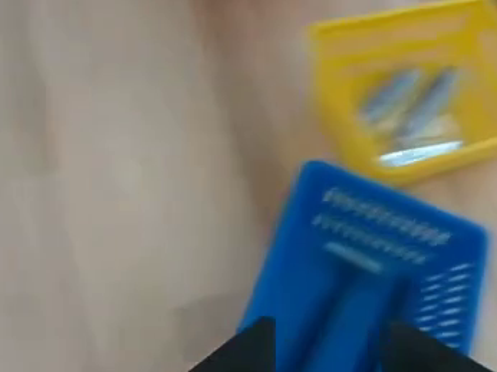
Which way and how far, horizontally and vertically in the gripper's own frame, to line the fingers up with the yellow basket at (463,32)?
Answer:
113 millimeters to the right, 90 millimeters up.
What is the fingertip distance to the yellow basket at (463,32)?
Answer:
320 millimeters.
